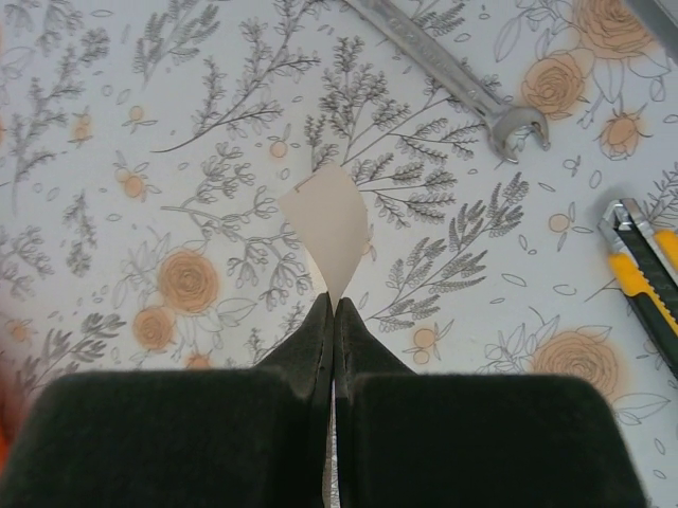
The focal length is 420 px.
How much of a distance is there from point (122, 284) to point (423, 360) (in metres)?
0.189

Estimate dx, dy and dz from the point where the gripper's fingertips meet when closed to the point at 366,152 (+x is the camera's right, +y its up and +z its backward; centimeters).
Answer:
(1.5, 7.1, -6.9)

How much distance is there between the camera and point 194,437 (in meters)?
0.031

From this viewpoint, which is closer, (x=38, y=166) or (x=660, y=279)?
(x=660, y=279)

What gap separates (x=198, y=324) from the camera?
0.830 feet

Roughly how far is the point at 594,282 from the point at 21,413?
37.6 cm

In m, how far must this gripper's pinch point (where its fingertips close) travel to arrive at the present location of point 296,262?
0.090

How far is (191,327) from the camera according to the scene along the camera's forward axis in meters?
0.254

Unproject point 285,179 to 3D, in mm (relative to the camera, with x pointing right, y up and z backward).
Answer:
(-31, 40, -229)

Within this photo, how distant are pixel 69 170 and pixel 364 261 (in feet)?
0.629

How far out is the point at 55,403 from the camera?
33 millimetres

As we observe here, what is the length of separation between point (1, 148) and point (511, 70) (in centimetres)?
30.5

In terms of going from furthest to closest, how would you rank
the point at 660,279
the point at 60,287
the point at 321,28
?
the point at 60,287 → the point at 321,28 → the point at 660,279

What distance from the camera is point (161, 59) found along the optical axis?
0.233m

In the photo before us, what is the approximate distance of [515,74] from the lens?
19.8 centimetres

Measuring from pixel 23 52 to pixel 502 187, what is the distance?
28.9 cm

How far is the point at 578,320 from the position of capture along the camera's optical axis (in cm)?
20.9

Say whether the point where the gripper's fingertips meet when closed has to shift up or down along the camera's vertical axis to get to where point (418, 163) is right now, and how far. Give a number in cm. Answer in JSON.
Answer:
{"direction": "up", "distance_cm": 6.5}

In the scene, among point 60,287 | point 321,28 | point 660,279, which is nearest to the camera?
point 660,279

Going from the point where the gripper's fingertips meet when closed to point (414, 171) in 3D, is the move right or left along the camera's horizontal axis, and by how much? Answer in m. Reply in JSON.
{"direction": "right", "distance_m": 0.040}

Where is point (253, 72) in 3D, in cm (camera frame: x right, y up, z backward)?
(-4.7, 9.7, -22.4)

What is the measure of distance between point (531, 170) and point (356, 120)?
0.091m

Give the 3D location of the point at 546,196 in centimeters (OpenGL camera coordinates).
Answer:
(10.1, 2.8, -20.4)

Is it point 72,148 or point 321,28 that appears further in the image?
point 72,148

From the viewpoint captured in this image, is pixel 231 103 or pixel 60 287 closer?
pixel 231 103

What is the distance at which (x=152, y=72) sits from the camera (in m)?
0.235

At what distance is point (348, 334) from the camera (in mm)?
104
